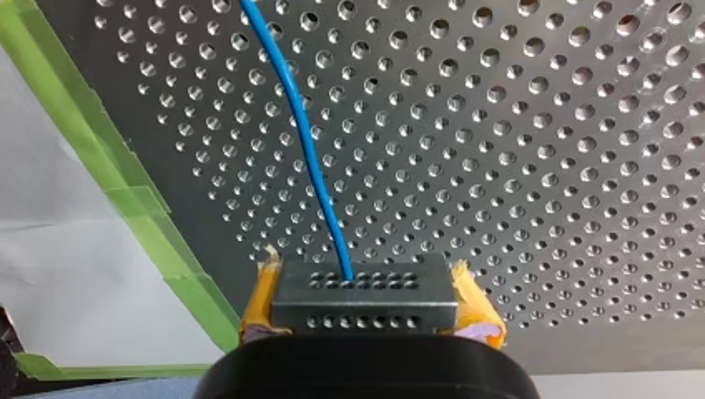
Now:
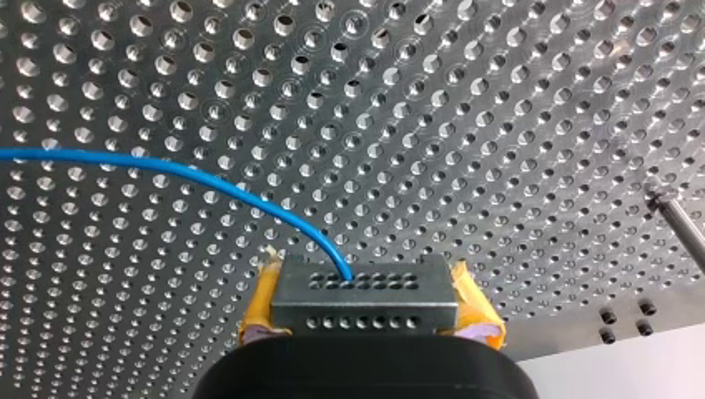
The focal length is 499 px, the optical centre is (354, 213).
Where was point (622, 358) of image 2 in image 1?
out of view
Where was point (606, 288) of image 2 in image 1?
out of view
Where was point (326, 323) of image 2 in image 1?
moved
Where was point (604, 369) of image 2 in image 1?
out of view
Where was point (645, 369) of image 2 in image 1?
out of view
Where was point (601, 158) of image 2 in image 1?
out of view
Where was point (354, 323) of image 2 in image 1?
moved
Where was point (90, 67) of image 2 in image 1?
out of view
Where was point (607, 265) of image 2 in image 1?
out of view
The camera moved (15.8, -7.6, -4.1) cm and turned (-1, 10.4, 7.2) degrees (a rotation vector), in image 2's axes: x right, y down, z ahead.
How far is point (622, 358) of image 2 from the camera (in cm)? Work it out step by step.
Same point in image 1: out of view, so can't triangulate
Depth by eye ≈ 44.8 cm
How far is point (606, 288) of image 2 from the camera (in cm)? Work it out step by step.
Same point in image 1: out of view, so can't triangulate
Depth by eye ≈ 37.2 cm
